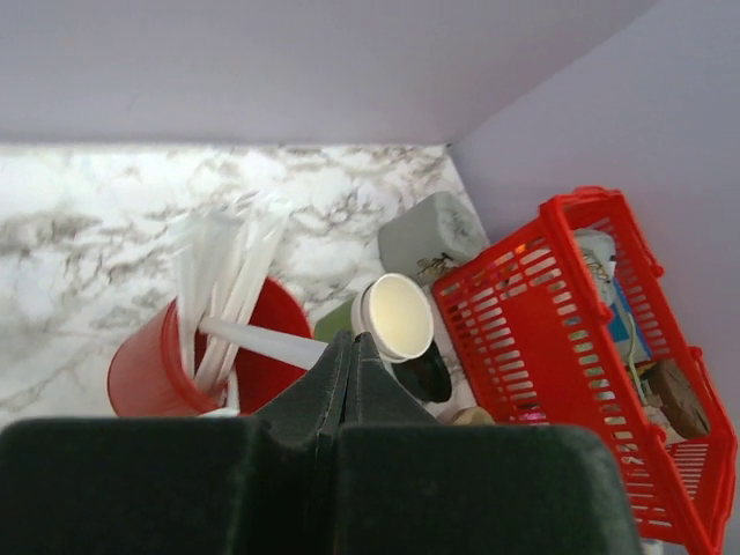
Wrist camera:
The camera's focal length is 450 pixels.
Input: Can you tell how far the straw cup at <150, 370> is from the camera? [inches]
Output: 11.9 inches
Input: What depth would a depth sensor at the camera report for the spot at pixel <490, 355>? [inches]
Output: 25.7 inches
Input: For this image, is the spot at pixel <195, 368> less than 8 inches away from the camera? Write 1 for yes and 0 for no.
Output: 0
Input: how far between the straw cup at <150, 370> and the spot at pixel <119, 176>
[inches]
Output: 9.5 inches
